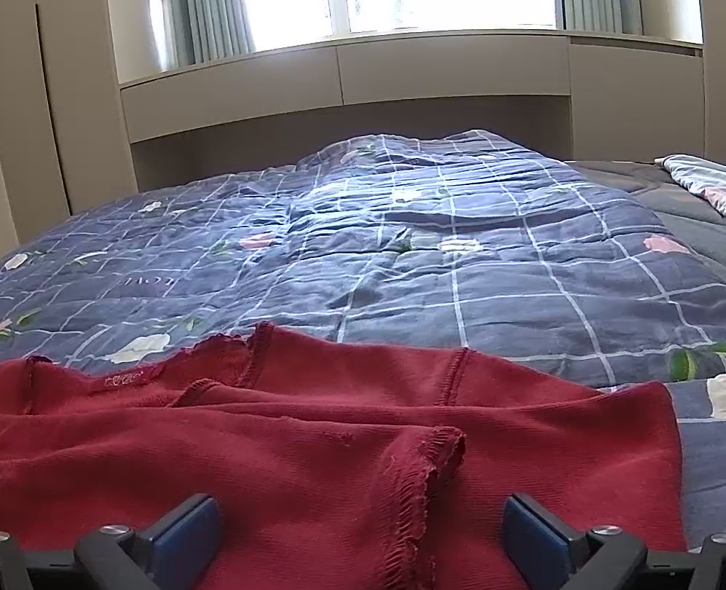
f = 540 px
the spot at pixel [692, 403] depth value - 21 centimeters
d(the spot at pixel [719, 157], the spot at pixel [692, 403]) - 170 centimeters
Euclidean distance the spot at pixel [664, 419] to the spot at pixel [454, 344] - 13 centimeters
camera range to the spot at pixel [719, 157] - 147 centimeters
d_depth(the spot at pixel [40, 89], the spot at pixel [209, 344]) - 123 centimeters
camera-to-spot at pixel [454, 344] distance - 28 centimeters
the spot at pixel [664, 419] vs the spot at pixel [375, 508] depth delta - 4 centimeters
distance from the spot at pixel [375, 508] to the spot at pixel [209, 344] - 18 centimeters
